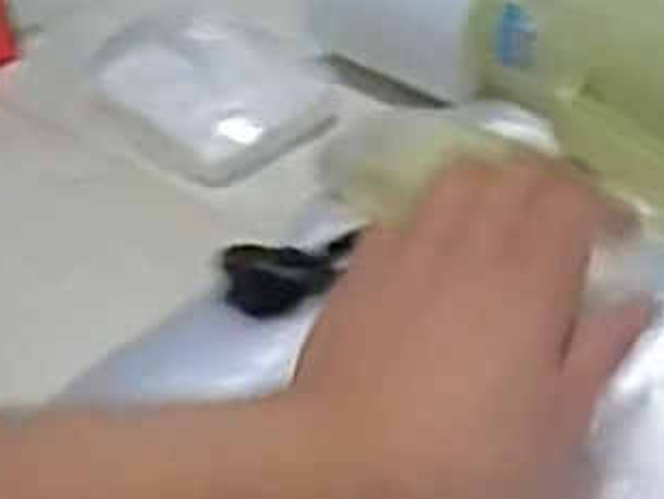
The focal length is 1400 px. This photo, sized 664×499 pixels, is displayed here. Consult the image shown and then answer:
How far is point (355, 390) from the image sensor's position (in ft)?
1.223

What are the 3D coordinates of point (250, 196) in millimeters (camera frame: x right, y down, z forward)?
(-43, -27, 722)

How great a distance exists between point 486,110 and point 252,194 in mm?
127

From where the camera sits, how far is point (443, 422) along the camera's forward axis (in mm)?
384

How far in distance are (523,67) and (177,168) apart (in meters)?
0.184

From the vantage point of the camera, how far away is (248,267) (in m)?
0.572

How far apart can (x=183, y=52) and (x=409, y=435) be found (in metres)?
0.429

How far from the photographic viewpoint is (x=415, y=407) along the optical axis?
1.249 feet

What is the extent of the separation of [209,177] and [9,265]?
0.366 feet

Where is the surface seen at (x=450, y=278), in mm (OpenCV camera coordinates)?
(35, 8, 415)

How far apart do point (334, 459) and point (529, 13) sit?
1.146ft

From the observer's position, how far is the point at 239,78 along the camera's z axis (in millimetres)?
750

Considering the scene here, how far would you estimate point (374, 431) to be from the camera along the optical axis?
37.3 centimetres

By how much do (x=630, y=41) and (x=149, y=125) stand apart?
26.0 centimetres

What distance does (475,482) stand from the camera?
15.41 inches

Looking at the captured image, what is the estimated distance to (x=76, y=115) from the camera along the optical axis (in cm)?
77.5

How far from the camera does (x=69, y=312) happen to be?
2.226 feet

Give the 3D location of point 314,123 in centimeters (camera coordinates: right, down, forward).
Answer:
(-0.9, -6.7, 74.1)
